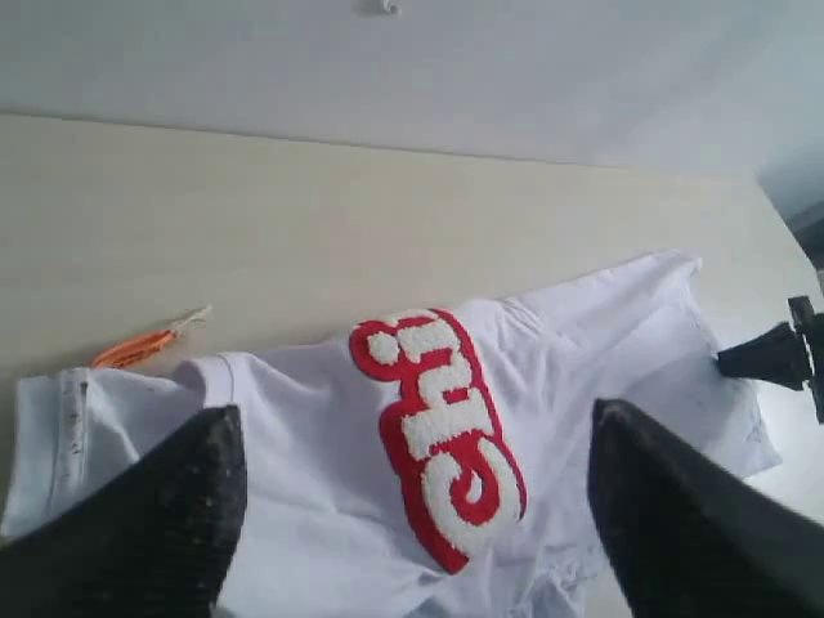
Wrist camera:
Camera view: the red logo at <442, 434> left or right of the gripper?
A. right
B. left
A

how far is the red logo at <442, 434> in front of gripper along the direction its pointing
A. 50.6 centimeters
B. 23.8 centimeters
B

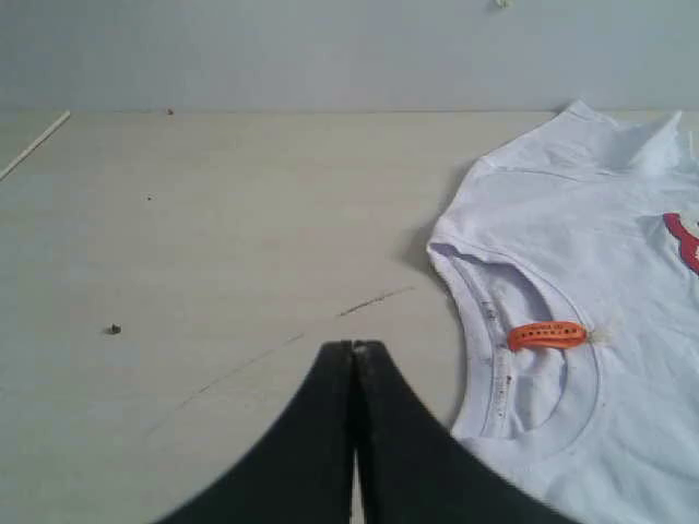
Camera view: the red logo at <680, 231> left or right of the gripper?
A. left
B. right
B

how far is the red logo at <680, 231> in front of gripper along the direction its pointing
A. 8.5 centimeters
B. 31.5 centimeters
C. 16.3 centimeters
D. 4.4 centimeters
B

